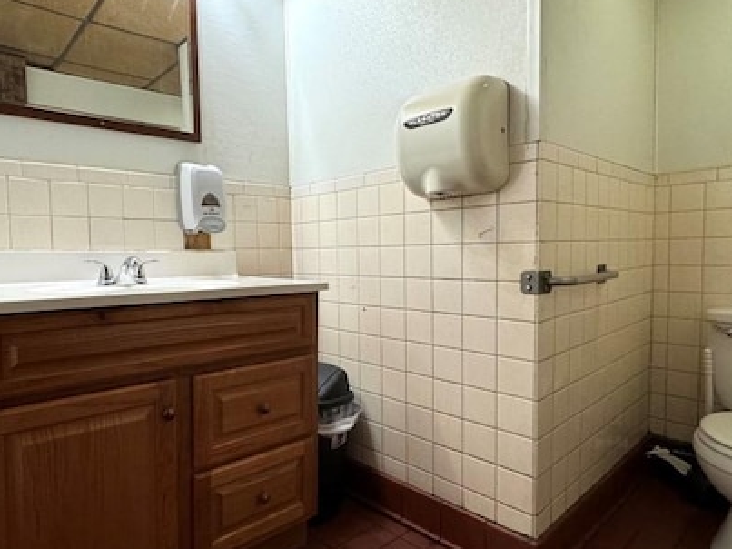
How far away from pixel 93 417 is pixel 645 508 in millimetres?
1851

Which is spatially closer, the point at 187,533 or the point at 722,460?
the point at 187,533

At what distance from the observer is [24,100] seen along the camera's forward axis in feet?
4.11

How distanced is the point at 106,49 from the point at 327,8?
2.66 feet

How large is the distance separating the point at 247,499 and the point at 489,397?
2.41 ft

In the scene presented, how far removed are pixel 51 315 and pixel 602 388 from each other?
167 centimetres

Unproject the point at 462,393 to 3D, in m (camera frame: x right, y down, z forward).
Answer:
(0.28, 0.36, 1.47)

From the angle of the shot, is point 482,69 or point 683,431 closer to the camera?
point 482,69

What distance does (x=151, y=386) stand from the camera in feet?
3.34

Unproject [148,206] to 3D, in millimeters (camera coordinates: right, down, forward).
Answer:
(-742, -230, 1503)

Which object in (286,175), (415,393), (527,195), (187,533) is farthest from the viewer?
(286,175)

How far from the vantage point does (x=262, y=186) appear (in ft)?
6.06

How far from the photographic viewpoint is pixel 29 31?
1267 mm

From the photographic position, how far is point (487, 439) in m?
1.42

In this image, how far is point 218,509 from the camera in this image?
1156 mm

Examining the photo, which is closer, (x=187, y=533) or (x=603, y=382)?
(x=187, y=533)

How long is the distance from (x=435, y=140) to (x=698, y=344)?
1457 mm

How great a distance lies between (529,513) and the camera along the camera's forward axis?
134cm

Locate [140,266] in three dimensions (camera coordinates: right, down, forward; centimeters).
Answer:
(-70, -2, 136)

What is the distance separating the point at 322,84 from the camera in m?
1.80

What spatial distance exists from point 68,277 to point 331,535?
118 cm

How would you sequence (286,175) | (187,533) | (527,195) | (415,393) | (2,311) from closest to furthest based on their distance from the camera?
(2,311)
(187,533)
(527,195)
(415,393)
(286,175)

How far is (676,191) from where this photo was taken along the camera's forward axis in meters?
2.03
